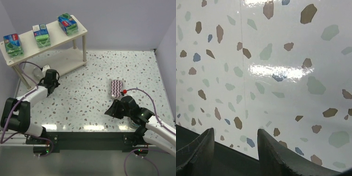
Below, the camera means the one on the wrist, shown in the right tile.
### I need to center on the dark rail @ x=224, y=160. Shift left or right? Tell me briefly.
Measured against the claw, the dark rail @ x=224, y=160 lies left.

### Need depth of the dark rail @ x=224, y=160 from the camera. (in centimeters) Tell me briefly.
Looking through the camera, the dark rail @ x=224, y=160 is about 30.8 centimetres away.

